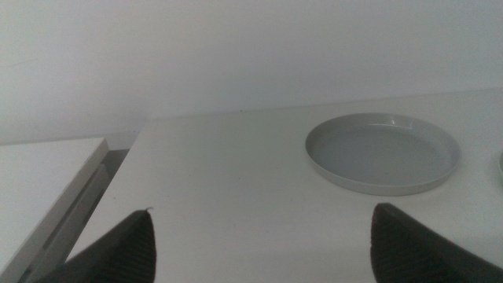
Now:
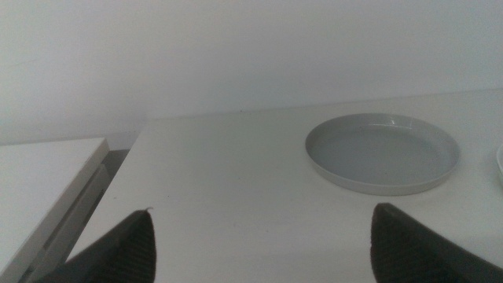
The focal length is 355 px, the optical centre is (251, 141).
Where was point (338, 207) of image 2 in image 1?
[338, 208]
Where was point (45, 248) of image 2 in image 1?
[45, 248]
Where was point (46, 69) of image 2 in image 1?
[46, 69]
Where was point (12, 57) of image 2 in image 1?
[12, 57]
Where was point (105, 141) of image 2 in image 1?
[105, 141]
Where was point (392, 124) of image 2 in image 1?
[392, 124]
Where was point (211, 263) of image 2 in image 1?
[210, 263]
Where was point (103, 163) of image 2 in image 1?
[102, 162]
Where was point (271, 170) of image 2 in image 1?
[271, 170]
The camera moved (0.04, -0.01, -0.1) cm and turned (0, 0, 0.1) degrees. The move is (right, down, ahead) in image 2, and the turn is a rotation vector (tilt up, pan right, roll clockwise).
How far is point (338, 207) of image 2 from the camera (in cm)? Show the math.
In image 1: (338, 208)
Lens distortion: small
Without the rotation = (338, 208) rotated by (0, 0, -0.1) degrees = (338, 208)
Shift in y = 208 - 207 = 1 px, too small to triangulate
Estimated depth ~ 40.0 cm
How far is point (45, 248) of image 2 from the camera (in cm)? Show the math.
In image 1: (45, 248)
Lens distortion: small
Without the rotation = (45, 248) rotated by (0, 0, -0.1) degrees = (45, 248)
Shift in x = 45 - 45 = 0 px, too small to triangulate
Estimated depth ~ 42.2 cm
